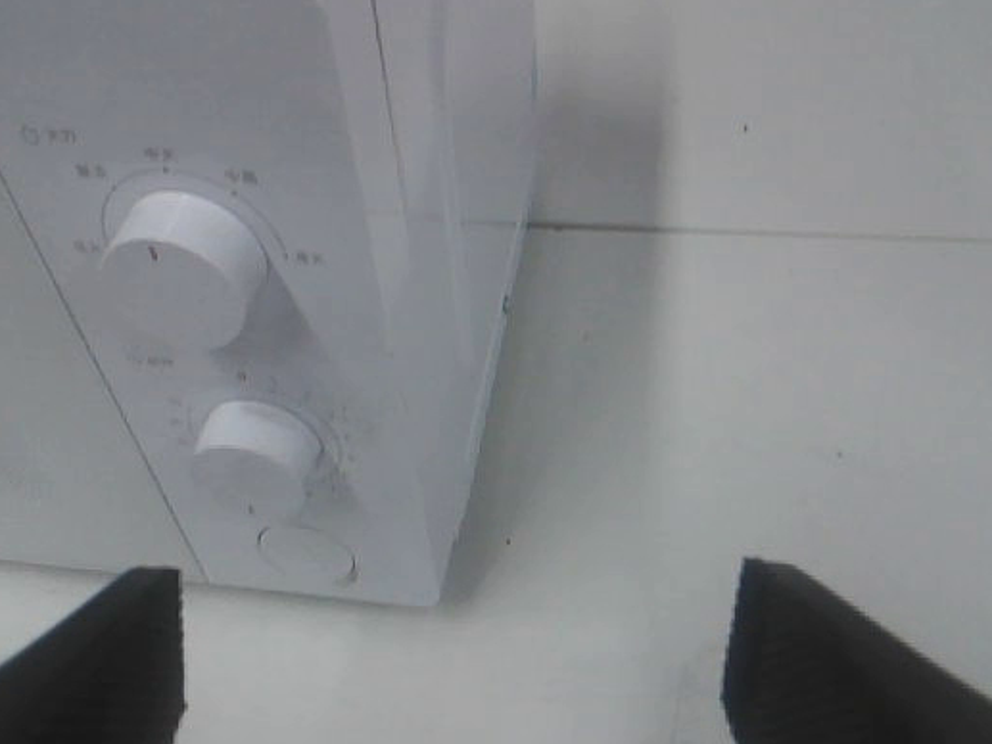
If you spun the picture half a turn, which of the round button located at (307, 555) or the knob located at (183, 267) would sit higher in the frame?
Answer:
The round button.
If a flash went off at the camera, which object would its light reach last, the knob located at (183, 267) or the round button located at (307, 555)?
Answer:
The round button.
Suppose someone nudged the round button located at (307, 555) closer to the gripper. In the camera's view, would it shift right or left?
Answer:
Right.
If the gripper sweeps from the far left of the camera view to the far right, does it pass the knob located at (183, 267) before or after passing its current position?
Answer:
Before.
